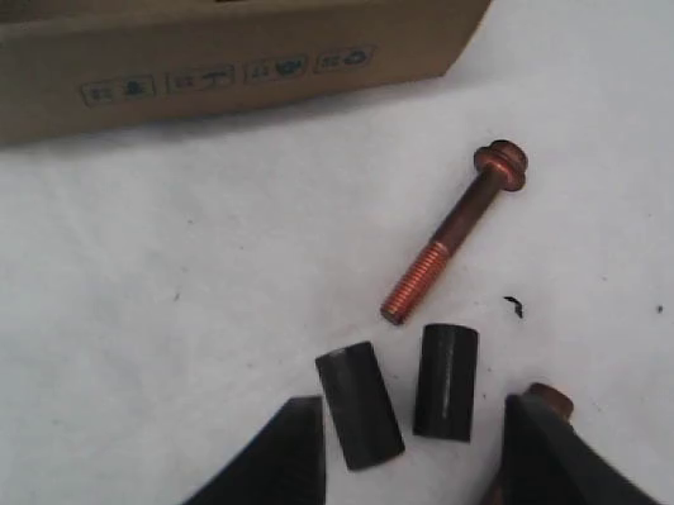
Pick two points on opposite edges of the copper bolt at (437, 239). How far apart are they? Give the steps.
True size ~ 7.2 cm
Endpoints: (384, 301), (518, 147)
Apparent size = sqrt((518 - 384)**2 + (301 - 147)**2) = 204 px
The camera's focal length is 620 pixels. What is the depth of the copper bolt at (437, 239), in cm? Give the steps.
Distance from the camera = focal length * true size / apparent size = 620 * 7.2 / 204 = 21.9 cm
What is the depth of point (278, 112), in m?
0.21
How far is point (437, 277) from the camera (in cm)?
20.2
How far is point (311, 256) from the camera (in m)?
0.20
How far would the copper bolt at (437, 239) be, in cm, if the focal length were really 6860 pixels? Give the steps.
Distance from the camera = focal length * true size / apparent size = 6860 * 7.2 / 204 = 242.1 cm
